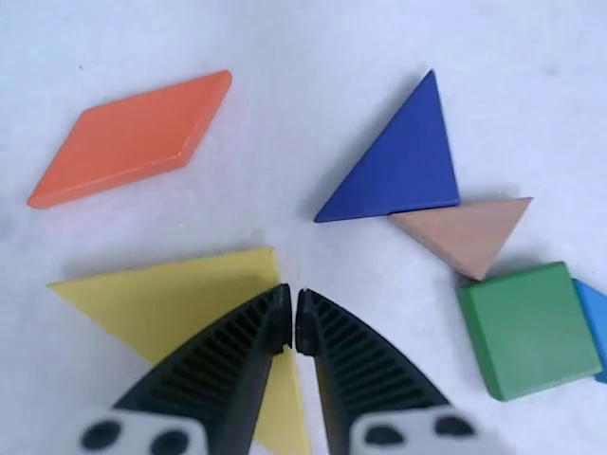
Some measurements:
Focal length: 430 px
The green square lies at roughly 14.5 centimeters from the camera.
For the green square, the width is 3.8 centimeters.
